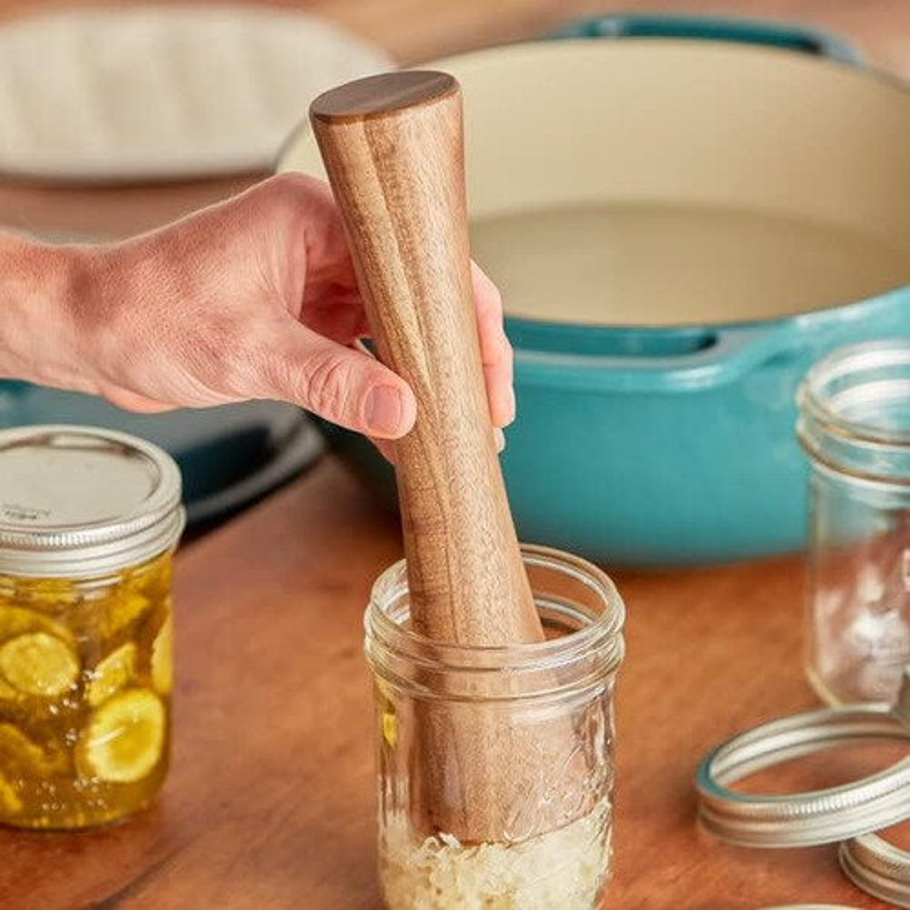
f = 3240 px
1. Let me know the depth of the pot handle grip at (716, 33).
Roughly 145.2 centimetres from the viewpoint.
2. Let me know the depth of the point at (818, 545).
Roughly 116.7 centimetres from the viewpoint.
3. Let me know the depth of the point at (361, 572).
Roughly 126.5 centimetres from the viewpoint.
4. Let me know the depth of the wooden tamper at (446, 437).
Roughly 98.9 centimetres from the viewpoint.
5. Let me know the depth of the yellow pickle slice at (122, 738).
Roughly 107.5 centimetres from the viewpoint.
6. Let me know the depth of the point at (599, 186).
Roughly 140.4 centimetres from the viewpoint.
